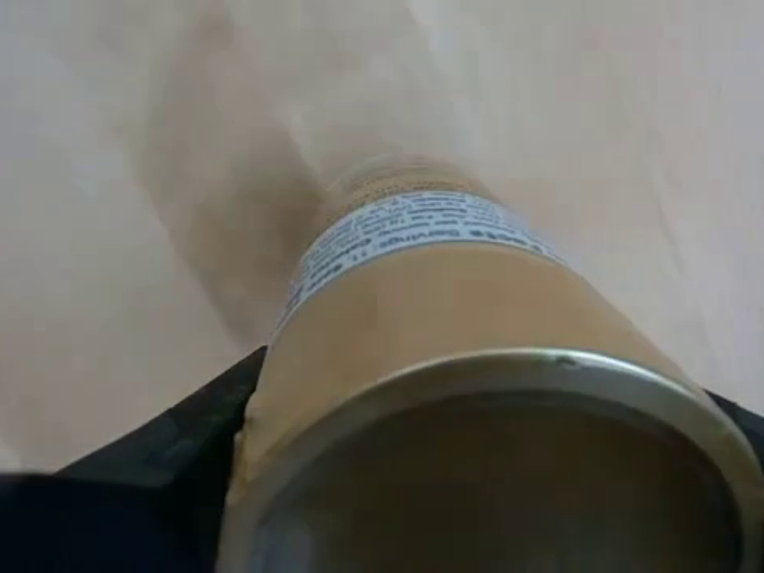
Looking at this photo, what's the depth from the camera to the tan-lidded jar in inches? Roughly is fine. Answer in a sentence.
The distance from the camera to the tan-lidded jar is 2in.

